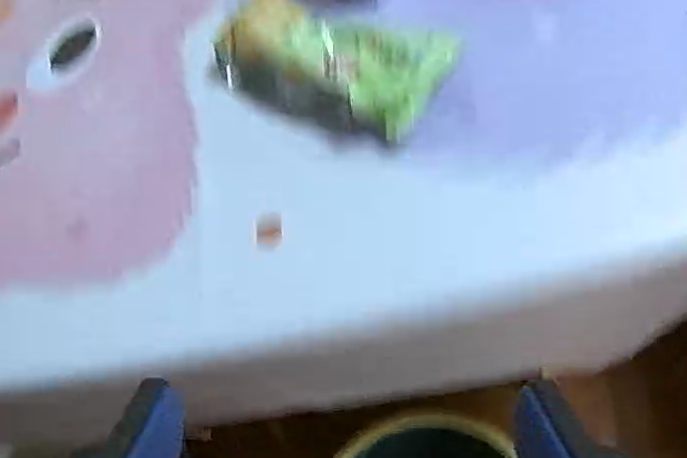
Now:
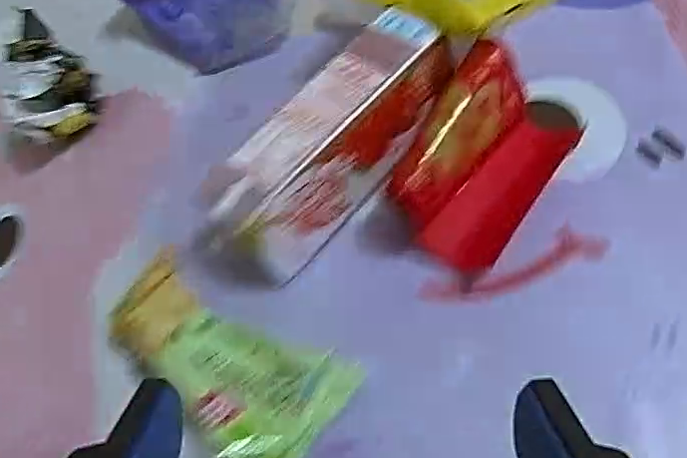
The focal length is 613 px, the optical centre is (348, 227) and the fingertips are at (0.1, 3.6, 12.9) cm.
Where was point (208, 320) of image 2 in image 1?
[316, 20]
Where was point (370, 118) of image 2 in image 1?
out of view
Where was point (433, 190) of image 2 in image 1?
out of view
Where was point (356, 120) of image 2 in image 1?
out of view
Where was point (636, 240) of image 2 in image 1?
out of view
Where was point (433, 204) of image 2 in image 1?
out of view
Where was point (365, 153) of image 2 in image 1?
out of view
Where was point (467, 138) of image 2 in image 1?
out of view
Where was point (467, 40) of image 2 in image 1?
out of view
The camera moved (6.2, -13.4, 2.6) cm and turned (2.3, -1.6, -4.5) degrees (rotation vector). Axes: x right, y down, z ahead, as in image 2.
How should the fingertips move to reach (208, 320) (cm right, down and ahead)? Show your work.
Match in image 1: (316, 20)
Lens distortion: small
Without the rotation = (316, 20) rotated by (-2.3, 1.6, 4.5) degrees = (349, 46)
Disparity in y = 46 - 320 = -274 px
Pixels from centre = 46 - 227 = -181 px
Depth = (focal length * move down - pixels from centre * move ahead) / disparity = (613 * (-13.4) - (-181) * 2.6) / (-274) = (-8214.2 - (-470.6)) / (-274) = -7743.6 / (-274) = 28.3 cm
Right of the camera: about -6.6 cm
Down from the camera: about 4.4 cm
From the fingertips = (right, down, depth) - fingertips = (-6.6, 4.4, 28.3) - (0.1, 3.6, 12.9) = (-6.7, 0.8, 15.4) cm
Between the fingers? no
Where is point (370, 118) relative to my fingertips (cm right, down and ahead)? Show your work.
Match in image 1: out of view, so can't triangulate
Depth by eye: about 26.9 cm
Right of the camera = (x - centre x) * depth / focal length = (370 - 348) * 26.9 / 613 = 1.0 cm
Down from the camera = (y - centre y) * depth / focal length = (118 - 227) * 26.9 / 613 = -4.8 cm
From the fingertips = (right, down, depth) - fingertips = (1.0, -4.8, 26.9) - (0.1, 3.6, 12.9) = (0.9, -8.4, 14.0) cm
Between the fingers? no
